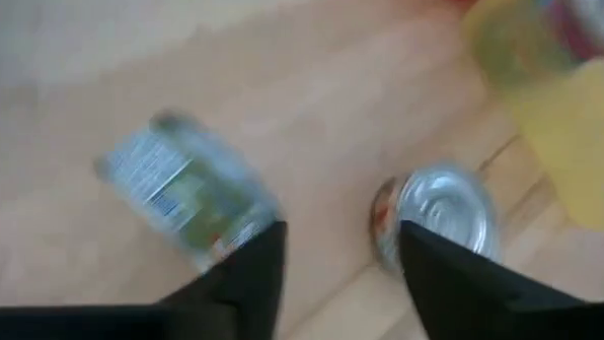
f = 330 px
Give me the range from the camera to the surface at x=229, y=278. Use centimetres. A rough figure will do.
7 cm
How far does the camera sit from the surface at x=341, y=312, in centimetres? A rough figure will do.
22 cm
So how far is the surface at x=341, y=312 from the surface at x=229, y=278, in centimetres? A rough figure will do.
17 cm
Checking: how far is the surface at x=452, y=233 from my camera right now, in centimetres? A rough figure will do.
23 cm
